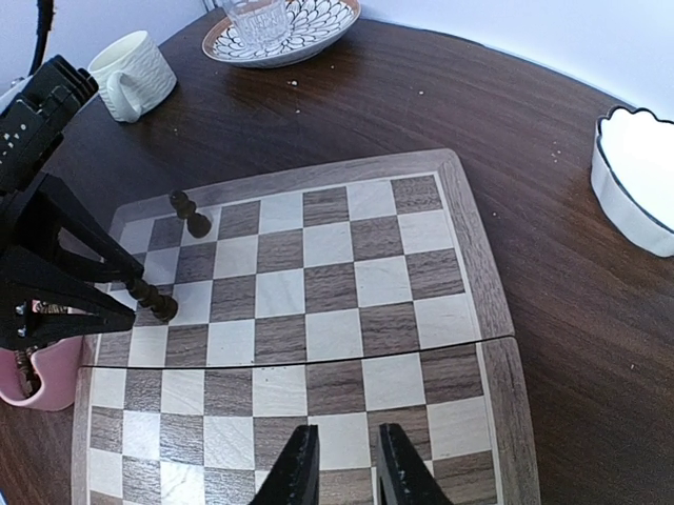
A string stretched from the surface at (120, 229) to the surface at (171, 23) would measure 21.6 inches.
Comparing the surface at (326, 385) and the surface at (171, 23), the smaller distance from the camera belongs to the surface at (326, 385).
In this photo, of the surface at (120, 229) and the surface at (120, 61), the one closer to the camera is the surface at (120, 229).
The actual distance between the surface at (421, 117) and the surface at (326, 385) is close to 9.6 inches.
